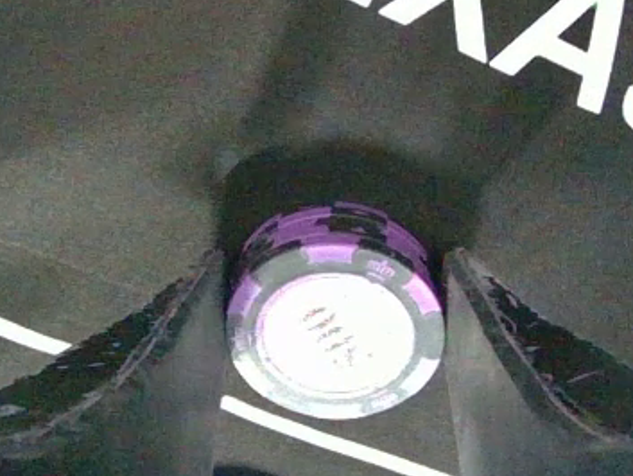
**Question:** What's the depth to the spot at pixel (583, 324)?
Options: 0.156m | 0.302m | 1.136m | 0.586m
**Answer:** 0.156m

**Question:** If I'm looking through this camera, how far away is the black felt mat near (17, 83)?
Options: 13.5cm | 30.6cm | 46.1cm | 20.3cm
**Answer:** 13.5cm

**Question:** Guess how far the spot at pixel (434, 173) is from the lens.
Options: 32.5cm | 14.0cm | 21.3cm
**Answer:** 14.0cm

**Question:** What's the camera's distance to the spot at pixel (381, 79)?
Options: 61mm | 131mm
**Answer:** 131mm

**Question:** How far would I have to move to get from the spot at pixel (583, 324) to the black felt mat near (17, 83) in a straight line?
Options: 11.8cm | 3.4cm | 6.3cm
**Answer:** 11.8cm

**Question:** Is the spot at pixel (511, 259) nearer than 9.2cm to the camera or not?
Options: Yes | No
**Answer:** No

